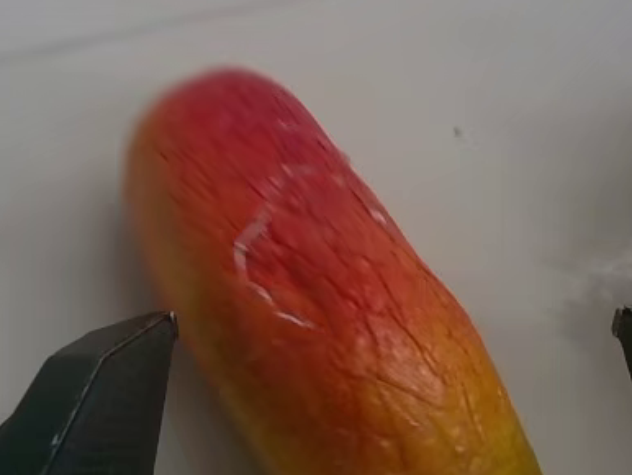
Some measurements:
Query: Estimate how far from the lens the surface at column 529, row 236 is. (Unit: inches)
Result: About 6.3 in.
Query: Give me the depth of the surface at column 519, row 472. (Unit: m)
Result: About 0.093 m.
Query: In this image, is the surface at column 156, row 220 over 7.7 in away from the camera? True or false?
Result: False.
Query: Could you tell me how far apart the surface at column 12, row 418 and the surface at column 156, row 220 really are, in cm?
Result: About 5.2 cm.
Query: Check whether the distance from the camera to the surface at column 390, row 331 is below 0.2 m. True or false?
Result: True.
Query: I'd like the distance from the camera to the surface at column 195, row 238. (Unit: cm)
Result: About 10.6 cm.
